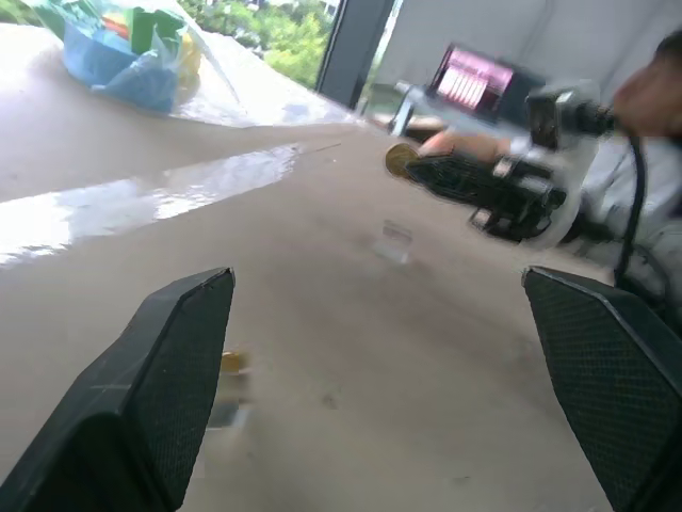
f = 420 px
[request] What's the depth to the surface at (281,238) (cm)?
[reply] Depth: 32 cm.
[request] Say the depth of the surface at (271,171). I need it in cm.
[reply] Close to 42 cm.
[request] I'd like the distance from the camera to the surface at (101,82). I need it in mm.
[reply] Close to 432 mm.
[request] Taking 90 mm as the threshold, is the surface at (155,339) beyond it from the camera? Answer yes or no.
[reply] No
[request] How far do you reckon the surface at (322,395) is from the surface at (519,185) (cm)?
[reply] I get 20 cm.
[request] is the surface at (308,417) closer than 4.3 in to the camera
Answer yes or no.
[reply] No
